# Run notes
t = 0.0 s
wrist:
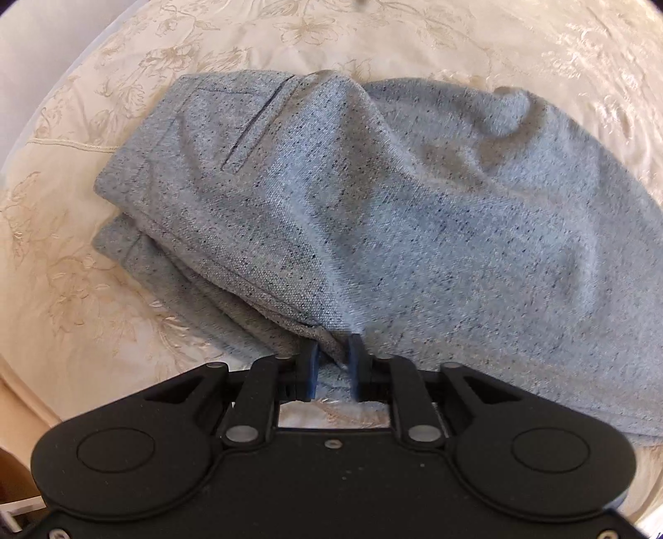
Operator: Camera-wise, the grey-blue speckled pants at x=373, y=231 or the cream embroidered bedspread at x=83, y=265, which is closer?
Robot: the grey-blue speckled pants
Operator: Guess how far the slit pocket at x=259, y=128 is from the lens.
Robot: 6.9 inches
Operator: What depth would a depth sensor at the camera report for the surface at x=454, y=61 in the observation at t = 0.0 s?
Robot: 9.0 inches
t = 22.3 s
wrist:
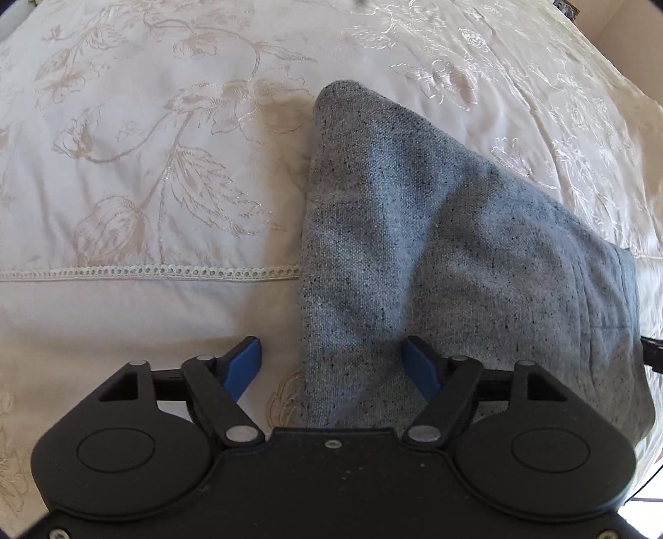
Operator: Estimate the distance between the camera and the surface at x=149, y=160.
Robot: 6.3 inches
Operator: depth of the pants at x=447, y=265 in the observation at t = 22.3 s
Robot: 6.3 inches
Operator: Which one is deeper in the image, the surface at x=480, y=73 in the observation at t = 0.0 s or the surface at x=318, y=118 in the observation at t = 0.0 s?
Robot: the surface at x=480, y=73 in the observation at t = 0.0 s
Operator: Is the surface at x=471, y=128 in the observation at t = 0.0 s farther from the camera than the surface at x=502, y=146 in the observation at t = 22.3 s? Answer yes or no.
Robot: no
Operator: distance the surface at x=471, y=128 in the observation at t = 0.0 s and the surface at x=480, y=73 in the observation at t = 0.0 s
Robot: 4.2 inches
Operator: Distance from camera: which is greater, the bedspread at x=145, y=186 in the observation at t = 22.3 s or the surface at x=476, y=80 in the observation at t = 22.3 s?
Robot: the surface at x=476, y=80 in the observation at t = 22.3 s
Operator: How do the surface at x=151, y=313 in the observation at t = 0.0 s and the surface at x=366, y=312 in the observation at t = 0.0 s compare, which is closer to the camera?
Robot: the surface at x=366, y=312 in the observation at t = 0.0 s
